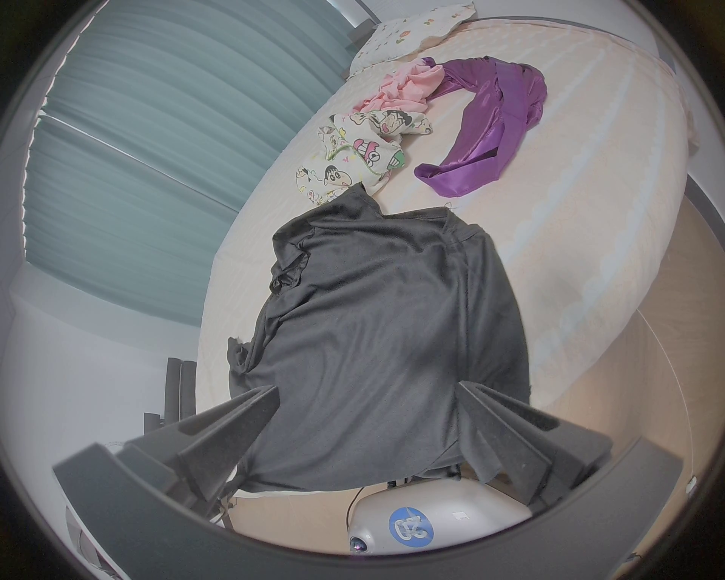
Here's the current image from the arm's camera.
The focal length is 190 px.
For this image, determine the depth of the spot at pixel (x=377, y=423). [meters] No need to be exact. The camera sees the spot at pixel (x=377, y=423) at a depth of 0.17 meters.
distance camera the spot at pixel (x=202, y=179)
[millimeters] Measured from the camera, the spot at pixel (x=202, y=179) is 1106 millimeters away.
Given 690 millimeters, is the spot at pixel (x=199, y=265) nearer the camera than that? no
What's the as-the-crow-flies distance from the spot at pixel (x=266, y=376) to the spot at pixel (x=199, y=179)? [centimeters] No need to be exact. A string stretched from the spot at pixel (x=266, y=376) to the spot at pixel (x=199, y=179) would measure 166 centimeters.
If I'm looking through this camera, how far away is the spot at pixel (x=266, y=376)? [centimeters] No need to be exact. The camera is separated from the spot at pixel (x=266, y=376) by 31 centimeters.
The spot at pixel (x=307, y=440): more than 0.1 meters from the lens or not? yes
